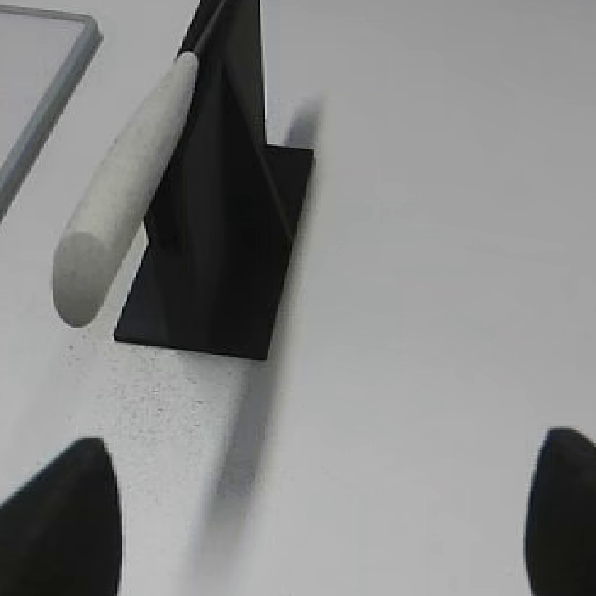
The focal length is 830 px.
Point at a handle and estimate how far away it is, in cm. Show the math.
Location: (106, 221)
Endpoints: (96, 172), (151, 198)
Size in the image = √((151 - 96)² + (198 - 172)²) = 61 px
Real size ≈ 2.0 cm
Depth = focal length × real size / size in the image = 830 × 2.0 / 61 = 27.2 cm
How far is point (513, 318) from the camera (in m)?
0.429
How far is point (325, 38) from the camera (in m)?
0.573
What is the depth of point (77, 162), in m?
0.495
